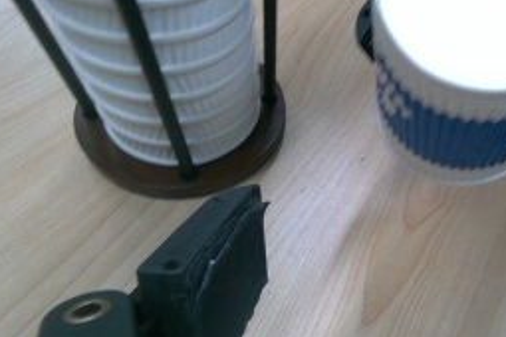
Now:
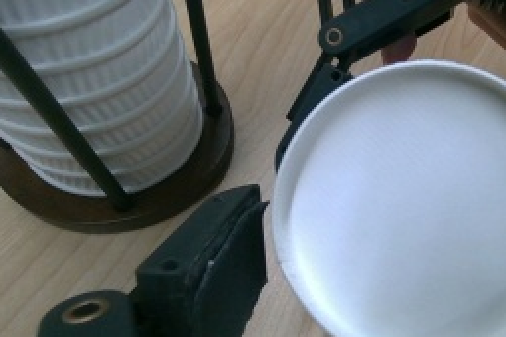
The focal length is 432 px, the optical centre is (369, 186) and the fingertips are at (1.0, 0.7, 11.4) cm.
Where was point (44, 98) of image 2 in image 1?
[151, 62]
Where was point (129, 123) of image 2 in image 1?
[208, 96]
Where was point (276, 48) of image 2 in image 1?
[324, 50]
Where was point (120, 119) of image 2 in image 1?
[202, 91]
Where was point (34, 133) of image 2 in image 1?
[130, 98]
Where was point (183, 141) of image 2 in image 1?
[245, 121]
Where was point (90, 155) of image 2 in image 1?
[173, 122]
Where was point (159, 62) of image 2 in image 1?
[238, 46]
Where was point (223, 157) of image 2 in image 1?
[275, 141]
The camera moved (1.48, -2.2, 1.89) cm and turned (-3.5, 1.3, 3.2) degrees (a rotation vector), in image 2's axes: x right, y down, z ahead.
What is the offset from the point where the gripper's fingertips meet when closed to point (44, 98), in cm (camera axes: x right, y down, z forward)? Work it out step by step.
In image 1: (151, 62)
Lens distortion: small
Corrected for the turn = (151, 62) rotated by (3.5, -1.3, -3.2) degrees = (127, 44)
Parallax in x = 127 − 44 = 83 px
Pixels from centre = 127 − 369 = -242 px
Depth = (focal length × move right − pixels from centre × move ahead) ÷ parallax = (432 × 1.48 − (-242) × 1.89) ÷ 83 = (639.36 − (-457.38)) ÷ 83 = 1096.74 ÷ 83 = 13.2 cm
Right of the camera = (x − centre x) × depth ÷ focal length = (44 − 369) × 13.2 ÷ 432 = -9.9 cm
Down from the camera = (y − centre y) × depth ÷ focal length = (98 − 186) × 13.2 ÷ 432 = -2.7 cm
Offset = (right, down, depth) − fingertips = (-9.9, -2.7, 13.2) − (1.0, 0.7, 11.4) = (-10.9, -3.4, 1.8) cm
Between the fingers? no
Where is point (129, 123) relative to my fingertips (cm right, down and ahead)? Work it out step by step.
In image 1: (208, 96)
Lens distortion: small
Corrected for the turn = (208, 96) rotated by (3.5, -1.3, -3.2) degrees = (189, 77)
Parallax in x = 189 − 129 = 60 px
Pixels from centre = 189 − 369 = -180 px
Depth = (focal length × move right − pixels from centre × move ahead) ÷ parallax = (432 × 1.48 − (-180) × 1.89) ÷ 60 = (639.36 − (-340.2)) ÷ 60 = 979.56 ÷ 60 = 16.3 cm
Right of the camera = (x − centre x) × depth ÷ focal length = (129 − 369) × 16.3 ÷ 432 = -9.1 cm
Down from the camera = (y − centre y) × depth ÷ focal length = (123 − 186) × 16.3 ÷ 432 = -2.4 cm
Offset = (right, down, depth) − fingertips = (-9.1, -2.4, 16.3) − (1.0, 0.7, 11.4) = (-10.1, -3.1, 4.9) cm
Between the fingers? no
